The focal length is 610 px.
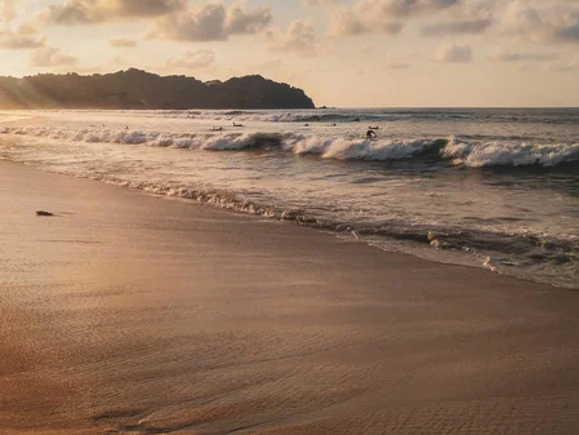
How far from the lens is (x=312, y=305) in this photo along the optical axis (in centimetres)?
469

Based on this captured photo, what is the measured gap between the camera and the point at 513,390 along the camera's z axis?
3286mm

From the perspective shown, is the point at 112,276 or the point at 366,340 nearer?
the point at 366,340

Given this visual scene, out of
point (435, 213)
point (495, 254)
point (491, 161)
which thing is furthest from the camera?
point (491, 161)

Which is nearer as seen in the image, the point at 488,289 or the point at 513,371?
the point at 513,371

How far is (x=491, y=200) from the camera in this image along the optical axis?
11205 millimetres

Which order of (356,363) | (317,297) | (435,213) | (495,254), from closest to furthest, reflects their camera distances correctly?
(356,363) < (317,297) < (495,254) < (435,213)

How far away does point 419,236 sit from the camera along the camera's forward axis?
7644 mm

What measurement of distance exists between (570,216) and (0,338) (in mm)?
8370

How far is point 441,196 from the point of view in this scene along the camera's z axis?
461 inches

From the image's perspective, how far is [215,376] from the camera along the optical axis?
3247 mm

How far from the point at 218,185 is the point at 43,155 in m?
10.9

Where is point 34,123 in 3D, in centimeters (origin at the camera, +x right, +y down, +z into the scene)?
(-2167, -800, 5018)

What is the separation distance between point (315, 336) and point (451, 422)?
4.08 ft

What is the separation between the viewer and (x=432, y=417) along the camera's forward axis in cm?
292

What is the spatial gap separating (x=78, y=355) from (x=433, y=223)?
20.0 ft

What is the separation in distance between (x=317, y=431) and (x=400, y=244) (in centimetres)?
479

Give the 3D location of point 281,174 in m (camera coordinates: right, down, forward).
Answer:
(-0.21, -1.12, 15.93)

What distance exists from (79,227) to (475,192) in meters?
8.07

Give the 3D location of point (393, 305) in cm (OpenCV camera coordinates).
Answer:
(82, 69, 482)

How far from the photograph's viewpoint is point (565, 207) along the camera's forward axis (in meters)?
10.4

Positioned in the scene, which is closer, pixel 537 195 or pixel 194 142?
pixel 537 195

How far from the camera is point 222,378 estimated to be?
322 centimetres
